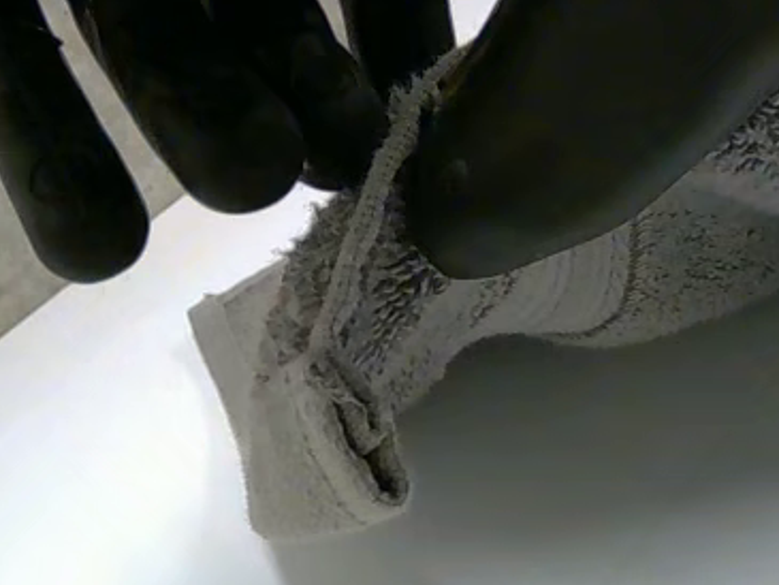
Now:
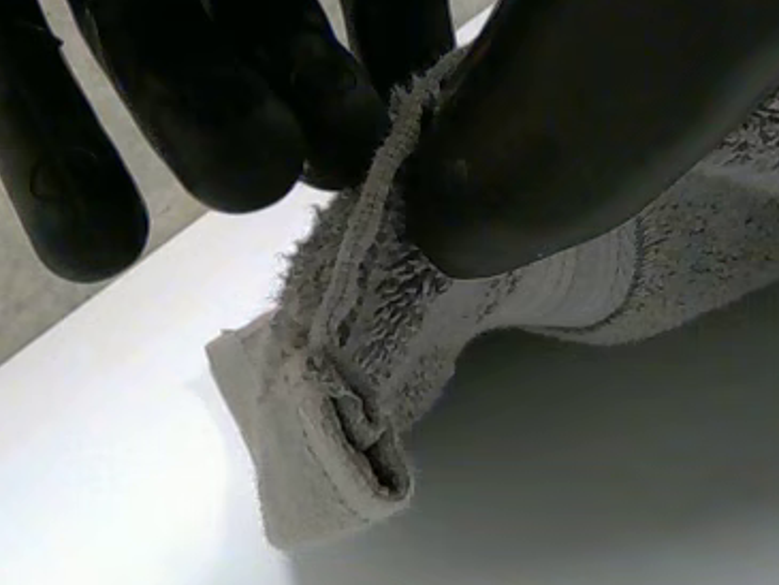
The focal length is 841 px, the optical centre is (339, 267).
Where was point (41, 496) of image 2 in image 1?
[23, 484]
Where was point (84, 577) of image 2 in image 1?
[67, 567]
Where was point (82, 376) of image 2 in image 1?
[64, 361]
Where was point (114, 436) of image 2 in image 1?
[96, 421]
